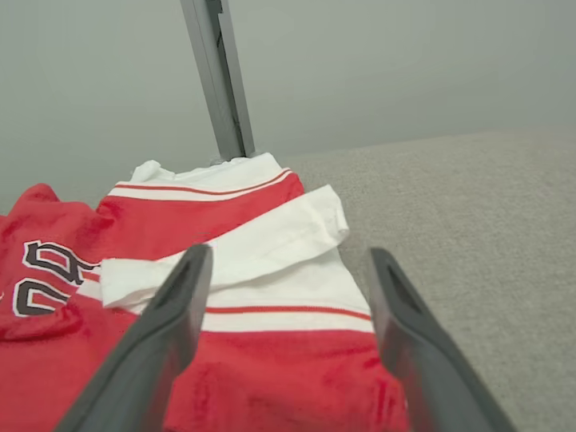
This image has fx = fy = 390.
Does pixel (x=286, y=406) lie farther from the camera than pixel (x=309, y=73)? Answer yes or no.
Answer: no
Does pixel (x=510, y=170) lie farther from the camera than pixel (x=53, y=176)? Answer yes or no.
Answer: no
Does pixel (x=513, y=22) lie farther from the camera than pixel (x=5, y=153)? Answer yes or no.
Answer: no
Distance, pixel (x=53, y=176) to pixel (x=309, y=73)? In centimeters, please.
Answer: 49.3 cm
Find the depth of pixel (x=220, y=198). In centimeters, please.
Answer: 30.2 cm
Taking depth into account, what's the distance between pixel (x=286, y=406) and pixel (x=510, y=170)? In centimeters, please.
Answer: 26.1 cm
